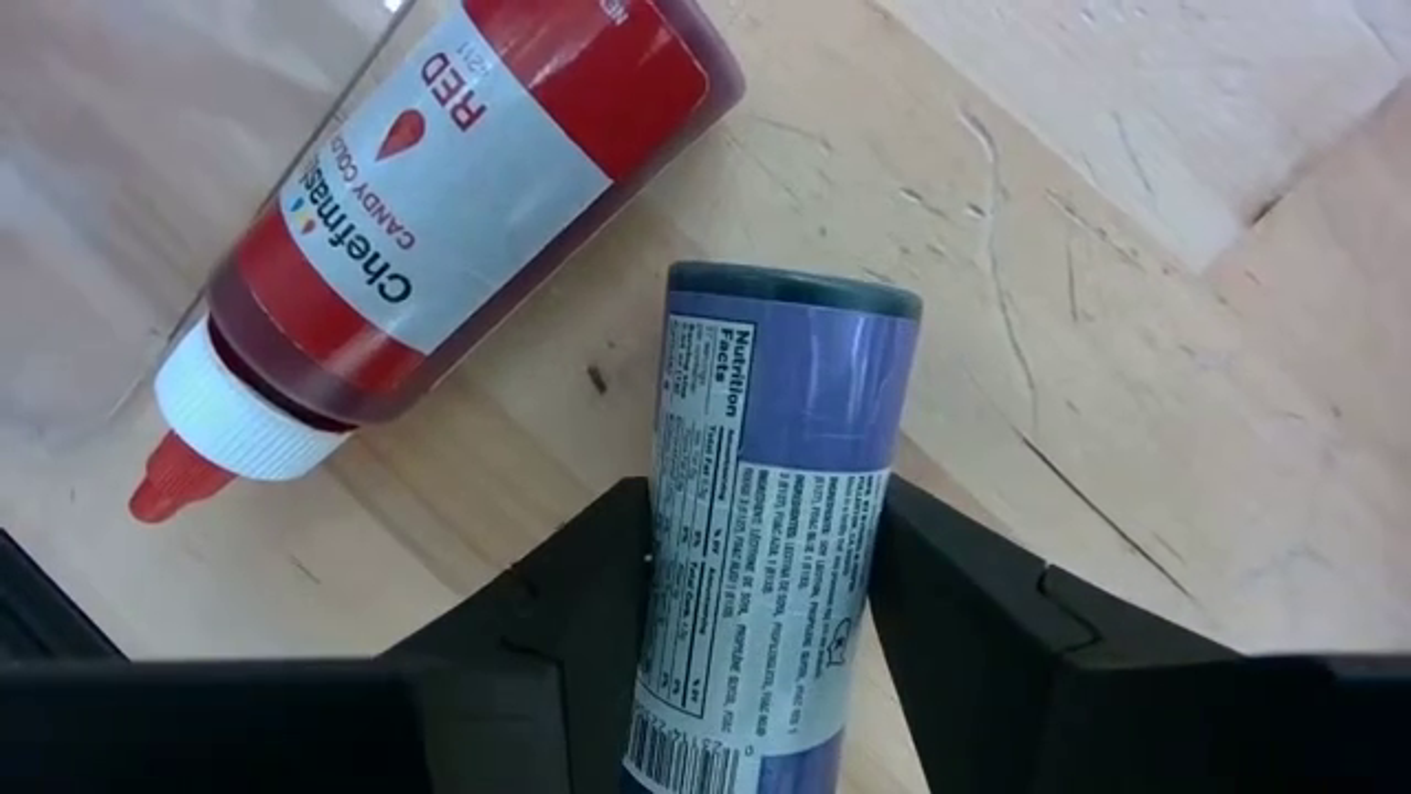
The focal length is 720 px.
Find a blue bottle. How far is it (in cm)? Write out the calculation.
Position in the image: (761, 519)
Endpoints: (653, 525), (875, 546)
Apparent size = √((875 − 653)² + (546 − 525)²) = 223 px
Physical size ≈ 2.9 cm
Depth = focal length × physical size ÷ apparent size = 720 × 2.9 ÷ 223 = 9.4 cm
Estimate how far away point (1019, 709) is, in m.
0.065
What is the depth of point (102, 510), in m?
0.144
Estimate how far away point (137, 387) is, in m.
0.139
